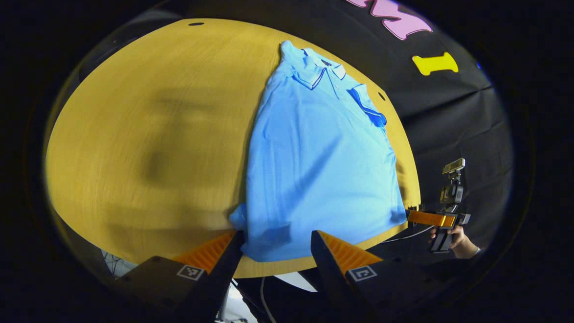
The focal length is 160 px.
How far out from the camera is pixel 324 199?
7.84 inches

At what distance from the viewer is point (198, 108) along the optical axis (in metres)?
0.159

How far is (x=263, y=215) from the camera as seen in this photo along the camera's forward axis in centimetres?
15.0

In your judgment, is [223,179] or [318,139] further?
[318,139]

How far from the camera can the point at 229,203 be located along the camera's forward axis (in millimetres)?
144

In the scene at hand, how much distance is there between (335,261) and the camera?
0.082m

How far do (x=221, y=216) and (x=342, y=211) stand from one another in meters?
0.164

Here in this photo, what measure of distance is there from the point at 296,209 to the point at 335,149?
0.428 feet

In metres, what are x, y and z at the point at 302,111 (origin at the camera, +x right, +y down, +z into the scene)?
(0.025, -0.091, 0.238)

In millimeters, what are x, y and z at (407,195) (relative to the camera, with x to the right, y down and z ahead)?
(404, 122, 395)

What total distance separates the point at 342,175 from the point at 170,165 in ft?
0.750

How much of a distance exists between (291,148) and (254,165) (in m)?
0.060

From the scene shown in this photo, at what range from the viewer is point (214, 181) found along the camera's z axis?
0.143 m

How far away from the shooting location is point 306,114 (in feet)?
0.790

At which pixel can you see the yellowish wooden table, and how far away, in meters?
(161, 133), 0.126 meters

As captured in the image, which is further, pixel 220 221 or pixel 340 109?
pixel 340 109

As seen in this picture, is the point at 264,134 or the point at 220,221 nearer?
the point at 220,221

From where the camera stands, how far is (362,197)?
241 mm
